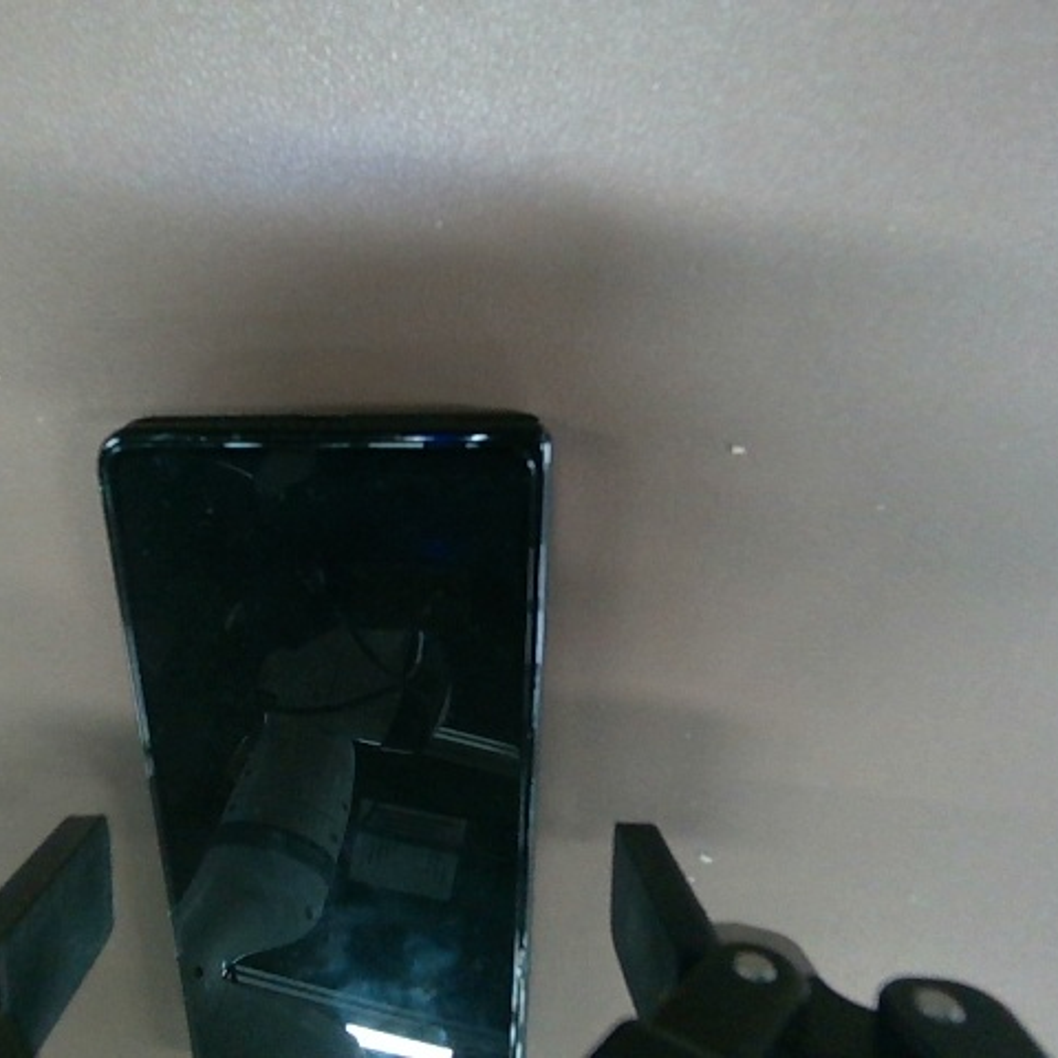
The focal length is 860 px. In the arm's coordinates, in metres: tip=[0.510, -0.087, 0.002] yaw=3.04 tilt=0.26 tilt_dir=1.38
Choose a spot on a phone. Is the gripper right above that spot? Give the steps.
Phone: pixel (329, 574)
Where the gripper would land: (370, 842)
Offset right in the image ≈ -0.005 m
Offset up in the image ≈ 0.058 m
Image right, in the arm's axes = (cos(yaw), sin(yaw)) = (cos(3.04), sin(3.04)) = (-0.995, 0.101)
Image up, in the arm's axes = (-sin(yaw), cos(yaw)) = (-0.101, -0.995)
Move = offset right × image right + offset up × image up = -0.005 × (-0.995, 0.101) + 0.058 × (-0.101, -0.995) = (-0.001, -0.058) m
Target = tip + move = (0.510, -0.087) + (-0.001, -0.058) = (0.509, -0.145) m
Length of the move = √((-0.001)² + (-0.058)²) = 0.058 m
Lined up (within 0.02 m)? 0.058 ≥ 0.02, so no
